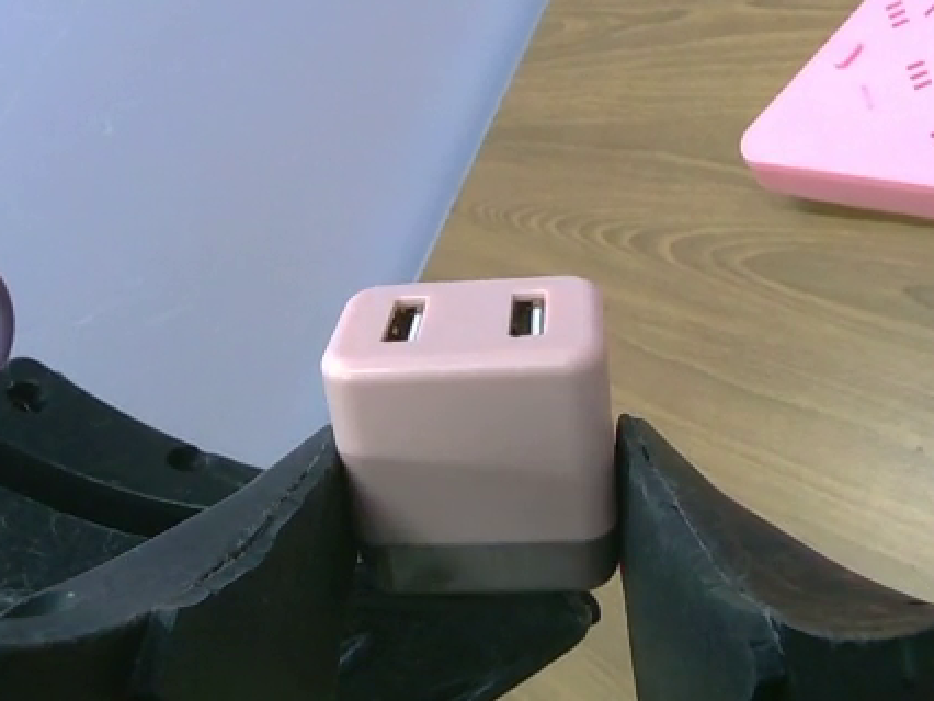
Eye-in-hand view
The triangular strip at <893, 95> needs to end up where the plug at <468, 401> is; how far left/right, up/down and forward/back should it go by the camera's axes?
Answer:
177 mm left; 117 mm down; 273 mm back.
The gripper's maximum opening is 20 mm. Is the plug narrow enough to go between the fingers?
Answer:
No.
